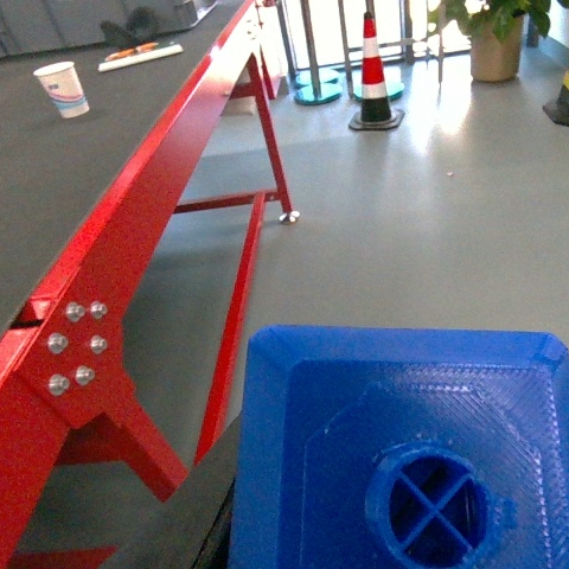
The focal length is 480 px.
Find the depth of the paper cup.

About 92.5 cm from the camera.

Does the width of the paper cup exceed 11 cm?

No

